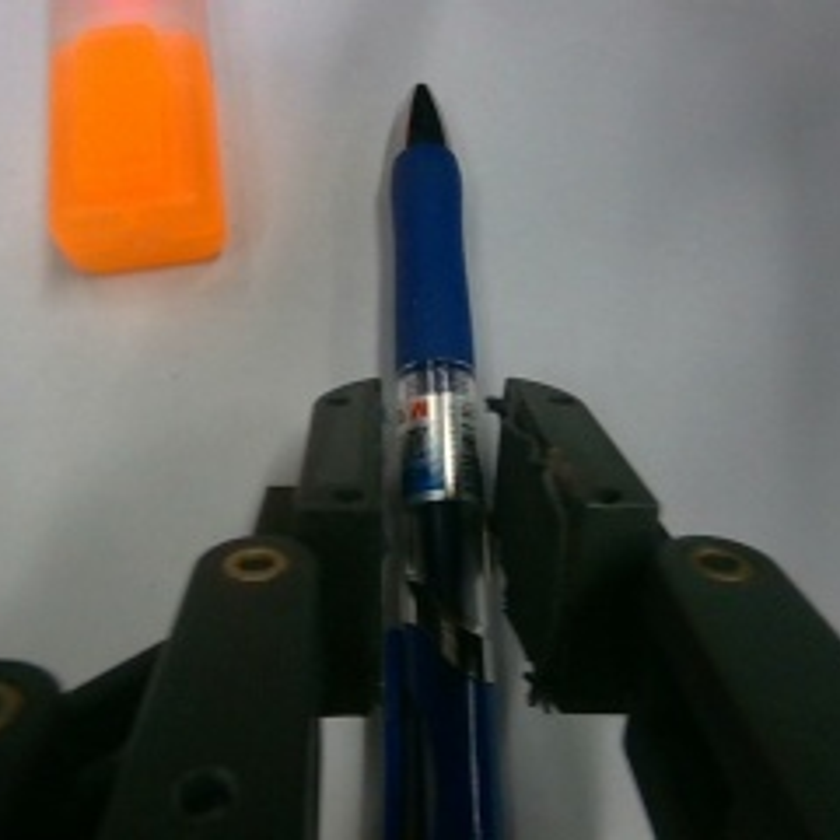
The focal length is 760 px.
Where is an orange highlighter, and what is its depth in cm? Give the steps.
Position in the image: (138, 208)
Endpoints: (50, 138), (215, 138)
Size in pixels = 215 - 50 = 165 px
Actual size ≈ 2.6 cm
Distance from the camera = focal length * actual size / size in pixels = 760 * 2.6 / 165 = 12.0 cm
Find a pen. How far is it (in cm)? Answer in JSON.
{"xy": [439, 691], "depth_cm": 8.8}
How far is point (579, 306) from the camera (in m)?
0.122
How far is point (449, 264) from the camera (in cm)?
10.5
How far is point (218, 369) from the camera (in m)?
0.119
